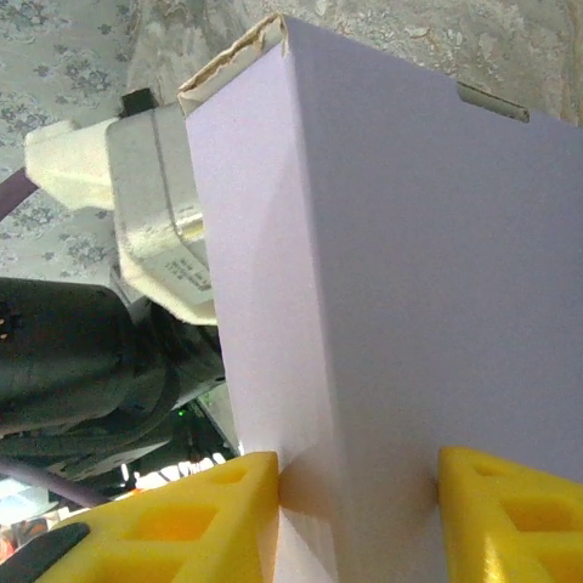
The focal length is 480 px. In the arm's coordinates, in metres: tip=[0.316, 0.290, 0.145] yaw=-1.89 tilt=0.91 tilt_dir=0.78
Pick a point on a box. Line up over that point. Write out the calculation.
Box: at (406, 272)
Where the gripper would land: (360, 471)
Error right in the picture ≈ 0.004 m
Error up in the picture ≈ 0.038 m
Picture right, in the arm's axes = (cos(yaw), sin(yaw)) = (cos(-1.89), sin(-1.89)) = (-0.314, -0.949)
Picture up, in the arm's axes = (-sin(yaw), cos(yaw)) = (0.949, -0.314)
Move = error right × picture right + error up × picture up = 0.004 × (-0.314, -0.949) + 0.038 × (0.949, -0.314) = (0.035, -0.016) m
Target = tip + move = (0.316, 0.290) + (0.035, -0.016) = (0.351, 0.274) m
Distance to move = √(0.035² + (-0.016)²) = 0.038 m
Lined up before moving (within 0.02 m)? 0.038 ≥ 0.02, so no
